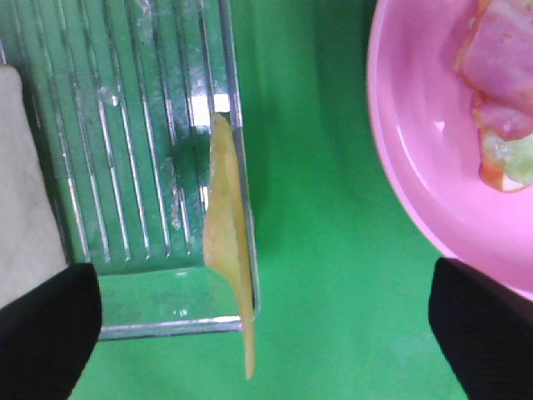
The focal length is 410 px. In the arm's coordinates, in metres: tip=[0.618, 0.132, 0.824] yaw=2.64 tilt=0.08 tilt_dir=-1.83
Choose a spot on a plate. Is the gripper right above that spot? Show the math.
Plate: at (417, 150)
Where the gripper would land: (265, 192)
Gap right in the picture ≈ 0.072 m
Gap up in the picture ≈ 0.026 m
Picture right, in the arm's axes = (cos(yaw), sin(yaw)) = (cos(2.64), sin(2.64)) = (-0.877, 0.481)
Picture up, in the arm's axes = (-sin(yaw), cos(yaw)) = (-0.481, -0.877)
Move = gap right * picture right + gap up * picture up = 0.072 * (-0.877, 0.481) + 0.026 * (-0.481, -0.877) = (-0.076, 0.012) m
Goal = tip + move = (0.618, 0.132) + (-0.076, 0.012) = (0.542, 0.144) m
Distance to move = sqrt((-0.076)^2 + 0.012^2) = 0.077 m
Lined up (within 0.02 m)? 0.077 >= 0.02, so no
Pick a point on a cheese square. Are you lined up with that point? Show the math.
Cheese square: at (227, 224)
Where the gripper would land: (265, 192)
Gap right in the picture ≈ -0.017 m
Gap up in the picture ≈ -0.008 m
Picture right, in the arm's axes = (cos(yaw), sin(yaw)) = (cos(2.64), sin(2.64)) = (-0.877, 0.481)
Picture up, in the arm's axes = (-sin(yaw), cos(yaw)) = (-0.481, -0.877)
Move = gap right * picture right + gap up * picture up = -0.017 * (-0.877, 0.481) + (-0.008) * (-0.481, -0.877) = (0.019, -0.001) m
Goal = tip + move = (0.618, 0.132) + (0.019, -0.001) = (0.637, 0.131) m
Distance to move = sqrt(0.019^2 + (-0.001)^2) = 0.019 m
Lined up (within 0.02 m)? 0.019 < 0.02, so yes
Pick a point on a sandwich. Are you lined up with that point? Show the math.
Sandwich: at (499, 109)
Where the gripper would land: (265, 192)
Gap right in the picture ≈ 0.095 m
Gap up in the picture ≈ 0.047 m
Picture right, in the arm's axes = (cos(yaw), sin(yaw)) = (cos(2.64), sin(2.64)) = (-0.877, 0.481)
Picture up, in the arm's axes = (-sin(yaw), cos(yaw)) = (-0.481, -0.877)
Move = gap right * picture right + gap up * picture up = 0.095 * (-0.877, 0.481) + 0.047 * (-0.481, -0.877) = (-0.106, 0.004) m
Goal = tip + move = (0.618, 0.132) + (-0.106, 0.004) = (0.512, 0.136) m
Distance to move = sqrt((-0.106)^2 + 0.004^2) = 0.106 m
Lined up (within 0.02 m)? 0.106 >= 0.02, so no
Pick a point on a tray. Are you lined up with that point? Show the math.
Tray: at (126, 166)
Where the gripper would land: (265, 192)
Gap right in the picture ≈ -0.072 m
Gap up in the picture ≈ 0.012 m
Picture right, in the arm's axes = (cos(yaw), sin(yaw)) = (cos(2.64), sin(2.64)) = (-0.877, 0.481)
Picture up, in the arm's axes = (-sin(yaw), cos(yaw)) = (-0.481, -0.877)
Move = gap right * picture right + gap up * picture up = -0.072 * (-0.877, 0.481) + 0.012 * (-0.481, -0.877) = (0.057, -0.045) m
Goal = tip + move = (0.618, 0.132) + (0.057, -0.045) = (0.675, 0.087) m
Distance to move = sqrt(0.057^2 + (-0.045)^2) = 0.073 m
Lined up (within 0.02 m)? 0.073 >= 0.02, so no
